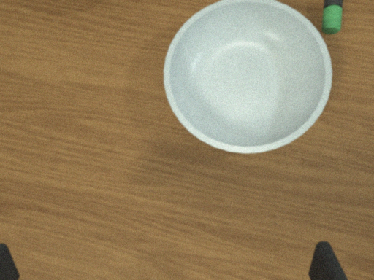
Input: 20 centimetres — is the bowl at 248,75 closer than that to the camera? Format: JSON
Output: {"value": true}
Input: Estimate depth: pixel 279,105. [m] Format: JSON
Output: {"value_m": 0.167}
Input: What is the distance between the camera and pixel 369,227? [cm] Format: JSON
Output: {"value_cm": 15.6}
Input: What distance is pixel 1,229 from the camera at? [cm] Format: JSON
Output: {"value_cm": 17.3}
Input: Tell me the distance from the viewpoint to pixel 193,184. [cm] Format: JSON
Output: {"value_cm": 16.8}
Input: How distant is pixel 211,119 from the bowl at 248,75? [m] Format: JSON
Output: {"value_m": 0.031}
